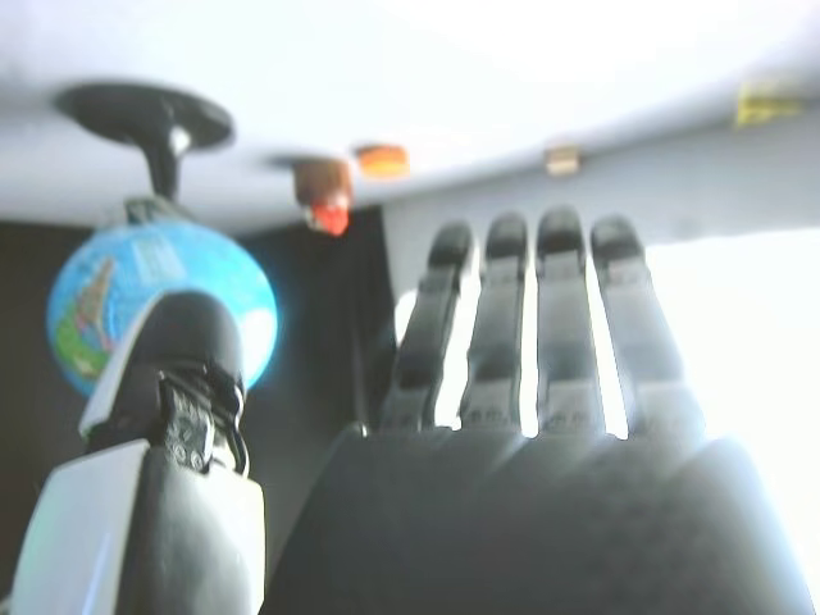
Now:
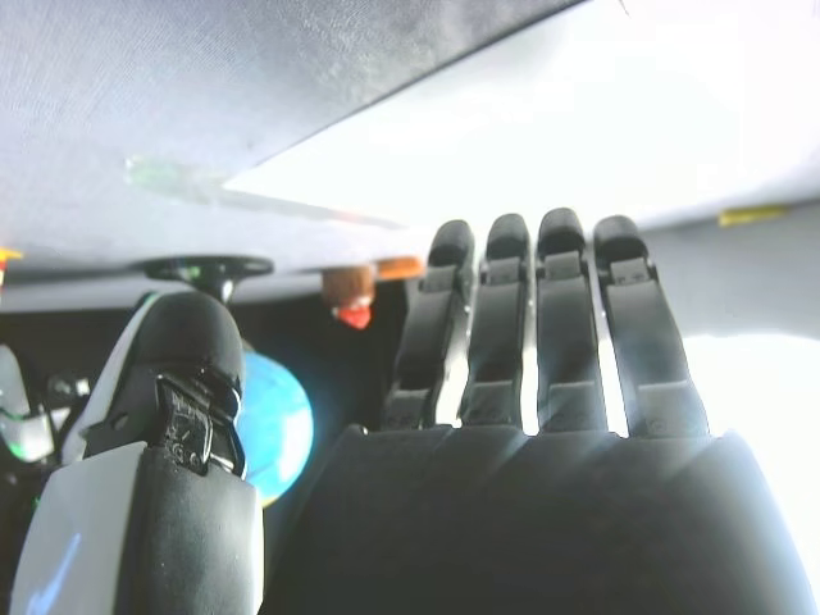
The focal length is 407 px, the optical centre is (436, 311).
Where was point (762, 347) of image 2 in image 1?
[768, 255]
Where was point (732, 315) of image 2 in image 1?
[738, 221]
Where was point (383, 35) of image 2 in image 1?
out of view
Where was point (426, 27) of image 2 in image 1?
out of view
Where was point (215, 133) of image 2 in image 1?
out of view
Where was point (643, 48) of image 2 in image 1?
out of view
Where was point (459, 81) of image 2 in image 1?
out of view
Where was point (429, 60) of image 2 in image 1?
out of view
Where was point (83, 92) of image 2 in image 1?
out of view
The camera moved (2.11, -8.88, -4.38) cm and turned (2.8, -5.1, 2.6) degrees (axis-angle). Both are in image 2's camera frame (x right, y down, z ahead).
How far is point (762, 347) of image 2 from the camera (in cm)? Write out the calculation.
Match in image 1: (768, 255)
Lens distortion: too large to triangulate
Estimated depth ≈ 39.4 cm
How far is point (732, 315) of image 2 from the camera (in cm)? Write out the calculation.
Match in image 1: (738, 221)
Lens distortion: too large to triangulate
Estimated depth ≈ 40.6 cm
